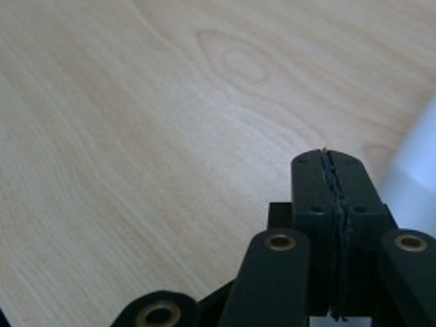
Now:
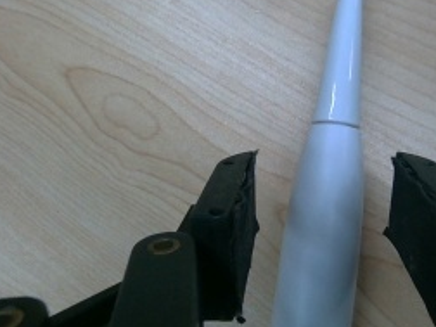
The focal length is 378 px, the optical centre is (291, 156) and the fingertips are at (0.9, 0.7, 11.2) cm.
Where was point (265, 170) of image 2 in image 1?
[357, 116]
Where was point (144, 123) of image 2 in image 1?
[254, 72]
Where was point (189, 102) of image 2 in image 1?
[296, 60]
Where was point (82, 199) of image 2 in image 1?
[187, 123]
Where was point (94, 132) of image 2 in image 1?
[210, 75]
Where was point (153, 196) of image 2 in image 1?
[251, 126]
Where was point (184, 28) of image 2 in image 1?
[302, 10]
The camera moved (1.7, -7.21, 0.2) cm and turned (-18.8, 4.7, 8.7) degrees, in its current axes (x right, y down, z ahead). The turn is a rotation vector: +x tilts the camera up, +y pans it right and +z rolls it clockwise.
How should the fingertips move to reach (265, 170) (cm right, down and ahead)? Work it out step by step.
Same point in image 1: (357, 116)
Lens distortion: small
Without the rotation = (357, 116) rotated by (18.8, -4.7, -8.7) degrees = (313, -26)
Disparity in y = -26 - 170 = -196 px
Pixels from centre = -26 - 156 = -182 px
Depth = (focal length * move down - pixels from centre * move ahead) / disparity = (378 * (-7.21) - (-182) * 0.2) / (-196) = (-2725.38 - (-36.4)) / (-196) = -2688.98 / (-196) = 13.7 cm
Right of the camera = (x - centre x) * depth / focal length = (265 - 291) * 13.7 / 378 = -0.9 cm
Down from the camera = (y - centre y) * depth / focal length = (170 - 156) * 13.7 / 378 = 0.5 cm
From the fingertips = (right, down, depth) - fingertips = (-0.9, 0.5, 13.7) - (0.9, 0.7, 11.2) = (-1.8, -0.2, 2.5) cm
If I closed now, would that point be between the fingertips? no
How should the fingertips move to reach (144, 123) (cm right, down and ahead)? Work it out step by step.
Same point in image 1: (254, 72)
Lens distortion: small
Without the rotation = (254, 72) rotated by (18.8, -4.7, -8.7) degrees = (190, -65)
Disparity in y = -65 - 123 = -188 px
Pixels from centre = -65 - 156 = -221 px
Depth = (focal length * move down - pixels from centre * move ahead) / disparity = (378 * (-7.21) - (-221) * 0.2) / (-188) = (-2725.38 - (-44.2)) / (-188) = -2681.18 / (-188) = 14.3 cm
Right of the camera = (x - centre x) * depth / focal length = (144 - 291) * 14.3 / 378 = -5.6 cm
Down from the camera = (y - centre y) * depth / focal length = (123 - 156) * 14.3 / 378 = -1.2 cm
From the fingertips = (right, down, depth) - fingertips = (-5.6, -1.2, 14.3) - (0.9, 0.7, 11.2) = (-6.5, -1.9, 3.1) cm
If I closed now, would that point be between the fingertips? no
